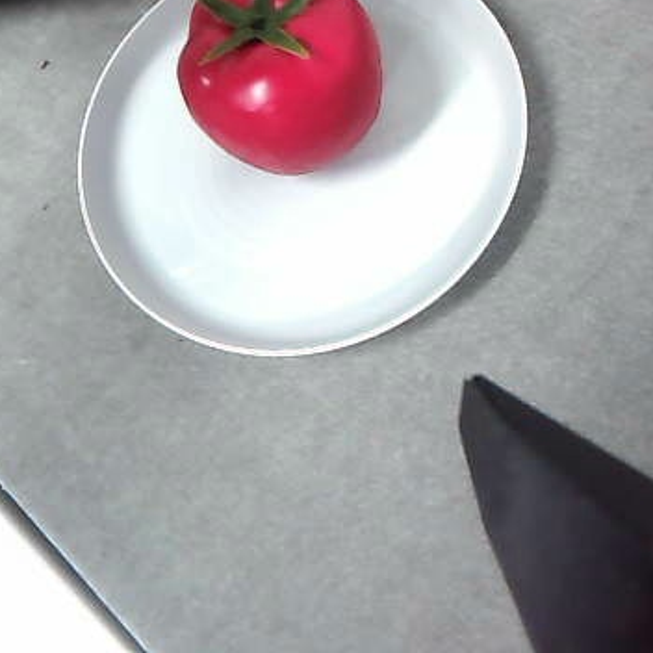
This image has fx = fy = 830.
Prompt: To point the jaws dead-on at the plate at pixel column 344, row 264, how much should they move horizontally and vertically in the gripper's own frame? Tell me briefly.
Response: Move 0.053 meters right and 0.070 meters down.

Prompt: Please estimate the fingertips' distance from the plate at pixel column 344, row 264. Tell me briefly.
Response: The plate is 0.214 meters away.

